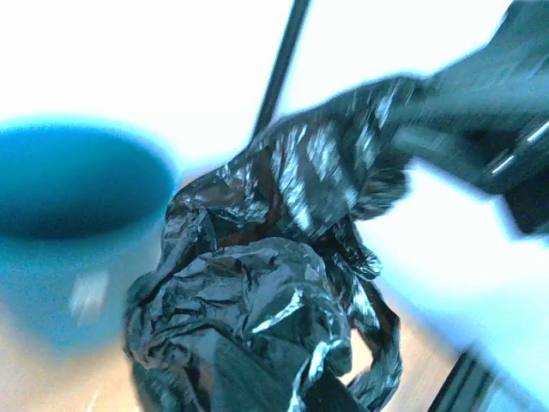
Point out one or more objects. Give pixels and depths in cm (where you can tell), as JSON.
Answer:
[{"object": "bag", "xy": [249, 318]}, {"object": "bin", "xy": [73, 184], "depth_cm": 51.2}]

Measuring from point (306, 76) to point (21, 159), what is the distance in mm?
620

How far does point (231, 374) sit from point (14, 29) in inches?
23.20

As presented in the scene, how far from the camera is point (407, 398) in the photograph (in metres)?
0.57

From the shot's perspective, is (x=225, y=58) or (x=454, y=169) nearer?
(x=454, y=169)

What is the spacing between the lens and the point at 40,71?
0.51 metres

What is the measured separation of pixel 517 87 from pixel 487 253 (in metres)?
0.63

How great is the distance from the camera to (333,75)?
2.512ft

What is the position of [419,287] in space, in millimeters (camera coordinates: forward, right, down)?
(763, 337, 185)

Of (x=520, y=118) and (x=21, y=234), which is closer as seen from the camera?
(x=520, y=118)

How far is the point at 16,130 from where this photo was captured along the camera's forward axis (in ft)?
1.38

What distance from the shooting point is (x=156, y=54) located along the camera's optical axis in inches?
24.19

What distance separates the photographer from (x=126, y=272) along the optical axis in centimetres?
39.3

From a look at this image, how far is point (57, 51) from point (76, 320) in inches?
15.62

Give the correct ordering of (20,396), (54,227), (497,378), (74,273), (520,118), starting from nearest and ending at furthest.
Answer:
(520,118)
(74,273)
(20,396)
(54,227)
(497,378)

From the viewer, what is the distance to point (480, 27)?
0.54 metres

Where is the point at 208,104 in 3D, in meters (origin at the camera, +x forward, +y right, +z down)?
(0.783, -0.149, -0.240)

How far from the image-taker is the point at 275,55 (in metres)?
0.82
